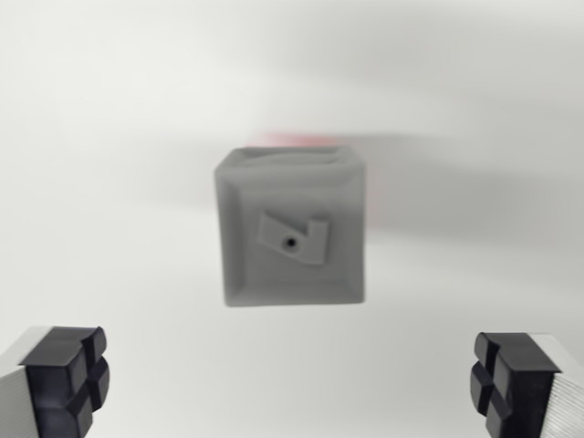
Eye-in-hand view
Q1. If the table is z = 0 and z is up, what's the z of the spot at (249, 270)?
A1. It's 4.1 in up.

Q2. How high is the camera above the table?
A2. It's 10.5 in up.

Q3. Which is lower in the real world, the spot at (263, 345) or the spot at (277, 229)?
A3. It's the spot at (263, 345).

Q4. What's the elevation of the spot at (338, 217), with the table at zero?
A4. Its height is 4.1 in.

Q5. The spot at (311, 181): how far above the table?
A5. It's 4.1 in up.

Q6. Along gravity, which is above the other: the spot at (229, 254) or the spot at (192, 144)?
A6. It's the spot at (229, 254).

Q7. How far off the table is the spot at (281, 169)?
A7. It's 4.1 in up.

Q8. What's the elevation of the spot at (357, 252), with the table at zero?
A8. Its height is 4.1 in.

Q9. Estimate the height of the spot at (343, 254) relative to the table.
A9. Its height is 4.1 in.

